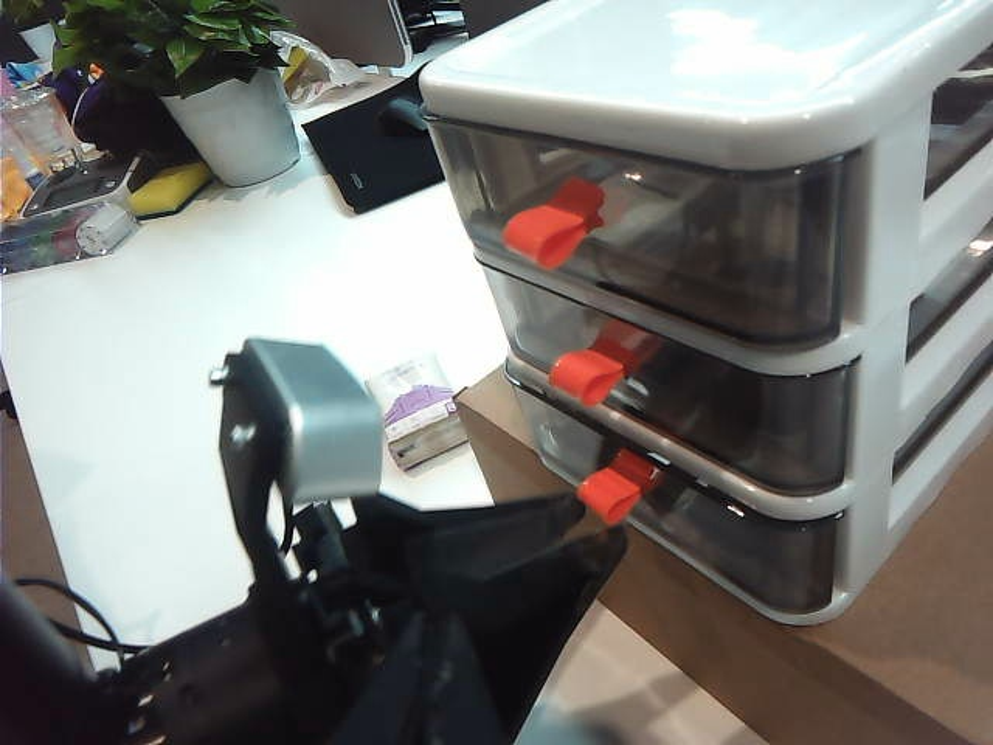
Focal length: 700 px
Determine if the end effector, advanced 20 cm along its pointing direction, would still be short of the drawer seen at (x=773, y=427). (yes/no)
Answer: No
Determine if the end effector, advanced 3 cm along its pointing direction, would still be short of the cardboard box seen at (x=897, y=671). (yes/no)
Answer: Yes
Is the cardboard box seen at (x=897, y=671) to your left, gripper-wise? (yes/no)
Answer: No
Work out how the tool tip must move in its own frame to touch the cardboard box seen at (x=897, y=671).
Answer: Right 11.7 cm; down 9.4 cm; forward 6.5 cm
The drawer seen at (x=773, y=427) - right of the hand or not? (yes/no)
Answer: Yes
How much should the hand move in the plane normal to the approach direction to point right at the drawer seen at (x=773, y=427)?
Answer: Right 7.3 cm; down 2.2 cm
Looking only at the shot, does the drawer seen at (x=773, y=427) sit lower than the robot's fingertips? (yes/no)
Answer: No
